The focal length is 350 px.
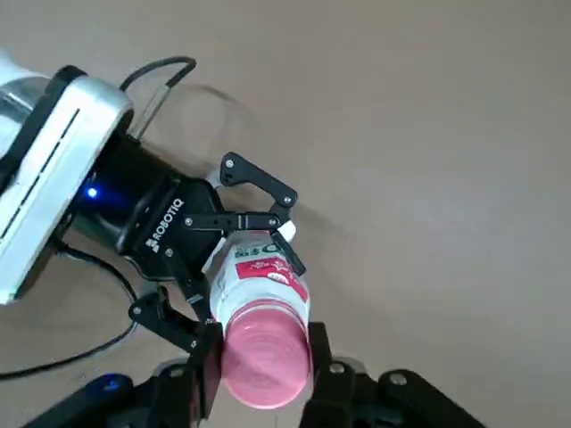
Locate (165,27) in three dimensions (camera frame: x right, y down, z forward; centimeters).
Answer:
(-11.9, -18.6, 33.7)

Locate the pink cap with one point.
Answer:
[262, 352]

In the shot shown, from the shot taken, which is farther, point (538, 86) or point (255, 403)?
point (538, 86)

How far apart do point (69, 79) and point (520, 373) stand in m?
0.469

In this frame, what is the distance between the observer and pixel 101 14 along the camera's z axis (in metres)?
0.335

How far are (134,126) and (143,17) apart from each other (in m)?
0.107

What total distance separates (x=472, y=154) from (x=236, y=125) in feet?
0.794

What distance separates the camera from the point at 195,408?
4.09 inches

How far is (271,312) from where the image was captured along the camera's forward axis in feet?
0.494

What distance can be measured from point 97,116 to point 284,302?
0.127 m

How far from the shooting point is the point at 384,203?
0.352 m

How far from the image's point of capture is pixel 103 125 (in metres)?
0.168

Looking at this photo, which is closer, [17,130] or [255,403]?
[255,403]

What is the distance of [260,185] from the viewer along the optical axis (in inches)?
9.48

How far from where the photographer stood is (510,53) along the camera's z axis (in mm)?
348

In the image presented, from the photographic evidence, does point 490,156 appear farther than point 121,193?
Yes

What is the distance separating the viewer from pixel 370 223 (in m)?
0.353

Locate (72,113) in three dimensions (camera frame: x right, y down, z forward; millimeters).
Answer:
(-102, -49, 163)
